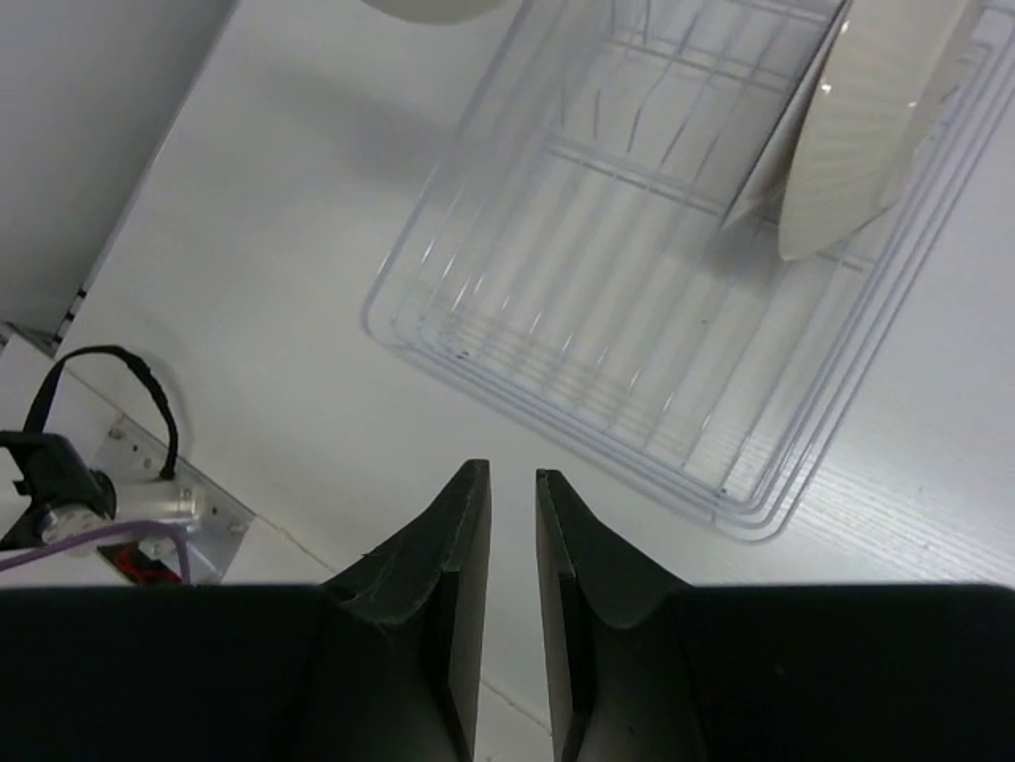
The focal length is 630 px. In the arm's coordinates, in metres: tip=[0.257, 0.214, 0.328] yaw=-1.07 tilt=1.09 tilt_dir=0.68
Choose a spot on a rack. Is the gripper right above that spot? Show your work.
Rack: at (565, 277)
Where the gripper would land: (656, 503)
Offset right in the picture ≈ -0.063 m
Offset up in the picture ≈ 0.184 m
Picture right, in the arm's axes = (cos(yaw), sin(yaw)) = (cos(-1.07), sin(-1.07)) = (0.480, -0.877)
Picture up, in the arm's axes = (-sin(yaw), cos(yaw)) = (0.877, 0.480)
Move = offset right × picture right + offset up × picture up = -0.063 × (0.480, -0.877) + 0.184 × (0.877, 0.480) = (0.131, 0.144) m
Target = tip + move = (0.257, 0.214) + (0.131, 0.144) = (0.388, 0.358) m
Length of the move = √(0.131² + 0.144²) = 0.195 m
Lined up (within 0.02 m)? 0.195 ≥ 0.02, so no
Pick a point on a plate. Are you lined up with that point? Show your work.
Plate: at (890, 78)
Where the gripper would land: (656, 503)
Offset right in the picture ≈ 0.135 m
Offset up in the picture ≈ 0.185 m
Picture right, in the arm's axes = (cos(yaw), sin(yaw)) = (cos(-1.07), sin(-1.07)) = (0.480, -0.877)
Picture up, in the arm's axes = (-sin(yaw), cos(yaw)) = (0.877, 0.480)
Move = offset right × picture right + offset up × picture up = 0.135 × (0.480, -0.877) + 0.185 × (0.877, 0.480) = (0.227, -0.030) m
Target = tip + move = (0.257, 0.214) + (0.227, -0.030) = (0.484, 0.184) m
Length of the move = √(0.227² + (-0.030)²) = 0.229 m
Lined up (within 0.02 m)? 0.229 ≥ 0.02, so no
